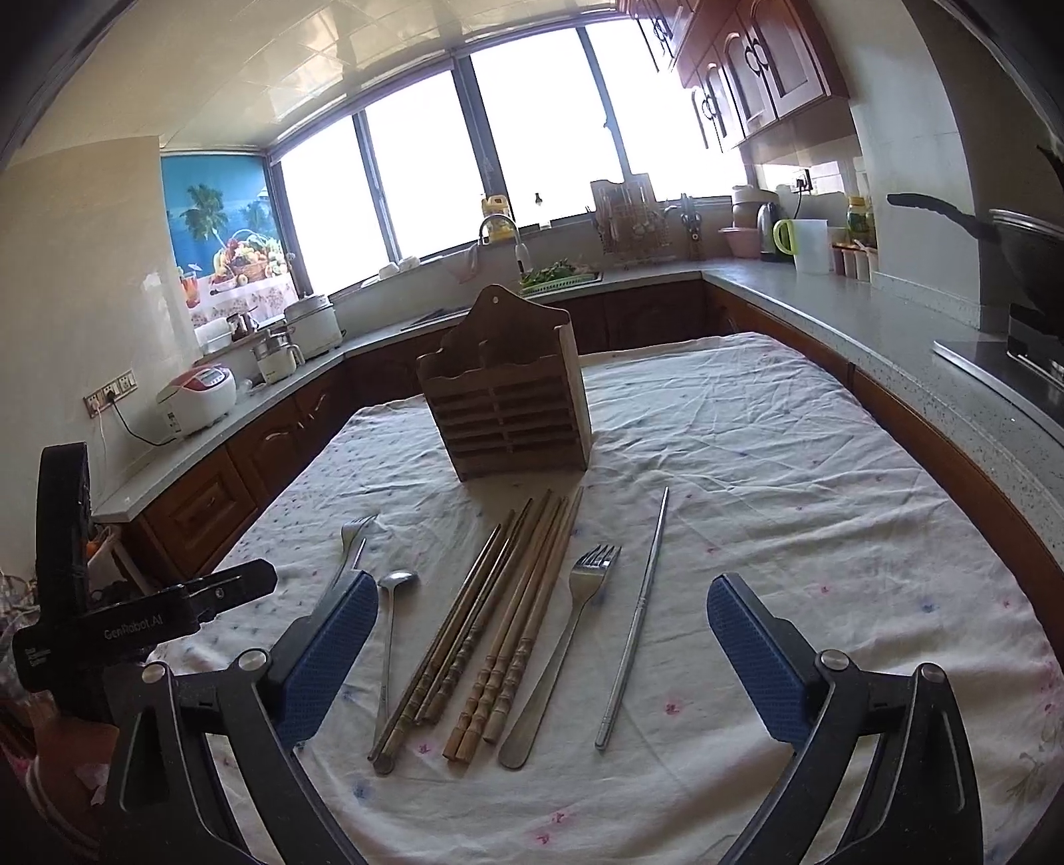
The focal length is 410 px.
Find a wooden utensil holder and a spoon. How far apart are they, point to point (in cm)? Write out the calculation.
Wooden utensil holder: at (509, 406), depth ≈ 38.0 cm
Spoon: at (393, 619), depth ≈ 27.3 cm
Difference in the image plane ≈ 18.5 cm
Depth difference = 38.0 − 27.3 = 10.7 cm
Straight-line distance = √(difference in the image plane² + depth difference²) = √(18.5² + 10.7²) = 21.4 cm
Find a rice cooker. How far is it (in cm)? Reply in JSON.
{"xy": [200, 400], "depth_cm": 100.6}
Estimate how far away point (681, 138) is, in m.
1.483
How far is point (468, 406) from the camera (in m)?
0.385
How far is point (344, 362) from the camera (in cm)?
154.2
